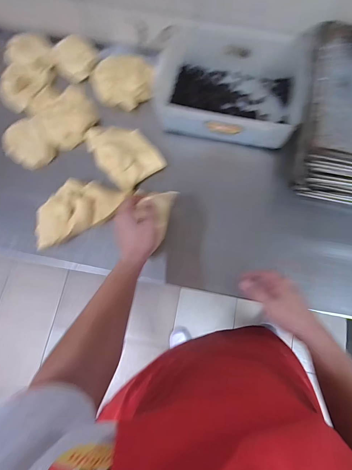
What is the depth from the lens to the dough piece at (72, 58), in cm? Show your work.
Opposite edges: (53, 46), (92, 69)
Physical size across the view ≈ 12.3 cm
Apparent size = √((92 - 53)² + (69 - 46)²) = 45 px
Focal length ≈ 270 px
Depth = focal length × physical size / apparent size = 270 × 12.3 / 45 = 73.8 cm
